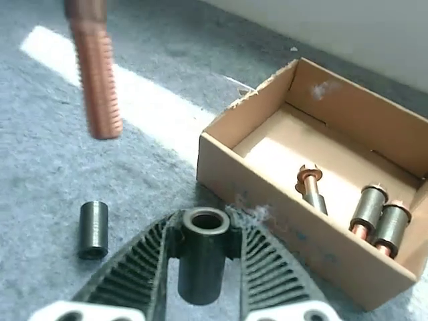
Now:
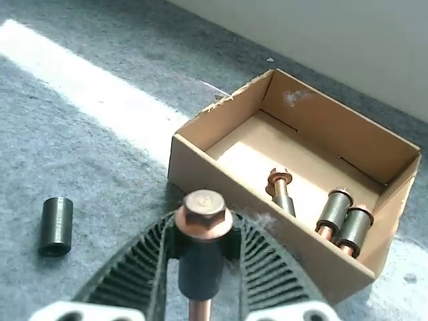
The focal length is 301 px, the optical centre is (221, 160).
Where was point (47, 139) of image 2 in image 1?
[81, 143]
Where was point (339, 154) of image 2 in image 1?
[371, 146]
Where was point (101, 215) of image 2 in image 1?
[135, 218]
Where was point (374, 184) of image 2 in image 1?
[410, 178]
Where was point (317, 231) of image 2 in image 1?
[351, 230]
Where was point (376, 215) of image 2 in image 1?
[413, 212]
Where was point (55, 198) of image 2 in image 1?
[91, 203]
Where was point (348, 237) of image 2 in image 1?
[384, 236]
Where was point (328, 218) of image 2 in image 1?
[362, 216]
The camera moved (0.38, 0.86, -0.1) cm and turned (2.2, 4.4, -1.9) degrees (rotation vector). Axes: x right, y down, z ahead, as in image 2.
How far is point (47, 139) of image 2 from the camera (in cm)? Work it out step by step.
Match in image 1: (81, 143)
Lens distortion: small
With the camera's turn undone = (81, 143) rotated by (-2.2, -4.4, 1.9) degrees = (53, 149)
Disparity in y = 149 − 139 = 10 px
Pixels from centre = 149 − 160 = -11 px
Depth = (focal length × move down − pixels from centre × move ahead) ÷ disparity = (301 × 0.86 − (-11) × (-0.1)) ÷ 10 = (258.86 − 1.1) ÷ 10 = 257.76 ÷ 10 = 25.8 cm
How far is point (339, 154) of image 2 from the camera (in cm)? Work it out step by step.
Match in image 1: (371, 146)
Lens distortion: small
With the camera's turn undone = (371, 146) rotated by (-2.2, -4.4, 1.9) degrees = (343, 162)
Disparity in y = 162 − 154 = 8 px, too small to triangulate
Depth ≈ 30.9 cm
